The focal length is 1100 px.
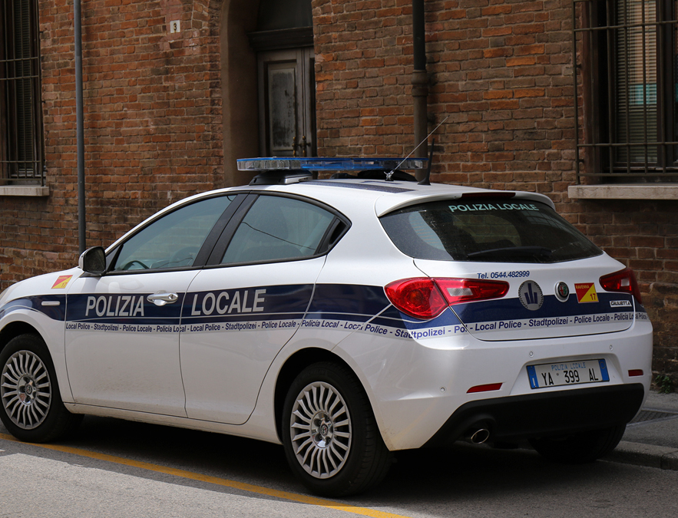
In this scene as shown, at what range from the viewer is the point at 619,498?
224 inches

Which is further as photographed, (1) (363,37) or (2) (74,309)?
(1) (363,37)

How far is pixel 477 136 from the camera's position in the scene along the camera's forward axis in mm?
9822

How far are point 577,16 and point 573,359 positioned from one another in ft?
14.4

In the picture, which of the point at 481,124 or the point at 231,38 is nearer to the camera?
the point at 481,124

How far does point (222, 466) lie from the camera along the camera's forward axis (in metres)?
6.54

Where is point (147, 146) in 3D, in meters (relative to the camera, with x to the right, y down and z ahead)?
(-2.20, -1.29, 12.72)

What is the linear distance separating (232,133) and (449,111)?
3050mm

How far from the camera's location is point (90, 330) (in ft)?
22.3

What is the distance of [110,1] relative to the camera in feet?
42.3

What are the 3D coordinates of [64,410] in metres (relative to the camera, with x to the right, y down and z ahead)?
(-1.78, 0.98, 7.12)

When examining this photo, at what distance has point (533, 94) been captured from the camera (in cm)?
943

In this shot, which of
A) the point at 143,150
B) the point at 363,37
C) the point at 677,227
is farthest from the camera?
the point at 143,150

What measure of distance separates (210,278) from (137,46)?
7086mm

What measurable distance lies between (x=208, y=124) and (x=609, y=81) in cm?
474

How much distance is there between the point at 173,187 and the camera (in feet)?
41.0

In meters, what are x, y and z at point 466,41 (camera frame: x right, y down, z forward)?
(1.13, -1.93, 9.81)

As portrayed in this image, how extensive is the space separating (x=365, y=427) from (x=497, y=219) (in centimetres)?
133

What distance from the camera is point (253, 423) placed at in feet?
19.7

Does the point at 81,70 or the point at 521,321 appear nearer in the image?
the point at 521,321

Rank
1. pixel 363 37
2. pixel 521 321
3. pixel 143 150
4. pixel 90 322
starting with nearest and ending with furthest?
pixel 521 321, pixel 90 322, pixel 363 37, pixel 143 150

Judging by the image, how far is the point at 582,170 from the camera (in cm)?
919

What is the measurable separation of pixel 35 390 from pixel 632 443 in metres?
3.79
